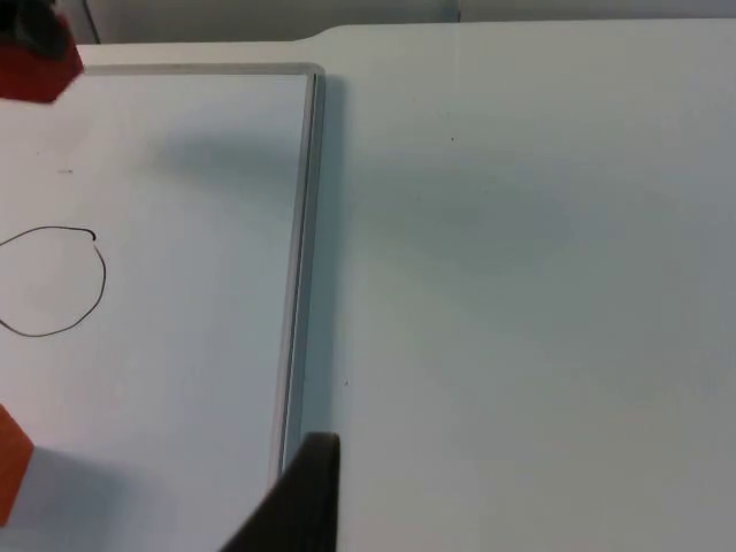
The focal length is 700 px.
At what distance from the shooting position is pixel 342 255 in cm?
51.7

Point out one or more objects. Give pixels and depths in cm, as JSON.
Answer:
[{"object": "bare worktop", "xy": [529, 230], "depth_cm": 53.0}]

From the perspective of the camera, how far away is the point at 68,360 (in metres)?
0.455

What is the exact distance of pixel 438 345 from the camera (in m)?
0.462

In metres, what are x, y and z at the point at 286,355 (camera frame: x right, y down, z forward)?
(-0.052, 0.039, 0.456)

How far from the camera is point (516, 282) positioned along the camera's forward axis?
0.496 metres

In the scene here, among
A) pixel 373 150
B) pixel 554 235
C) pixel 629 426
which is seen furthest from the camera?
pixel 373 150

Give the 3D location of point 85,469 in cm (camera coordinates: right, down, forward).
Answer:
(-16.2, 10.0, 40.7)

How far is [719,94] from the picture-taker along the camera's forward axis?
2.079ft

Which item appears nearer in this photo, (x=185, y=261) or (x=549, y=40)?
(x=185, y=261)

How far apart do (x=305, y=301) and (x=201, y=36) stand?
1.424 ft

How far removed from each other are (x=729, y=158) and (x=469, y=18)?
12.55 inches

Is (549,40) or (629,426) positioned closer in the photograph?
(629,426)

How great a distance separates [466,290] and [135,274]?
0.235m

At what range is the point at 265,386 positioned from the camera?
44.1 centimetres

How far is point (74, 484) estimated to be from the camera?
0.401 m

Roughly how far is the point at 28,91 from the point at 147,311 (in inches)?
7.24

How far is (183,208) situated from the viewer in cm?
54.5
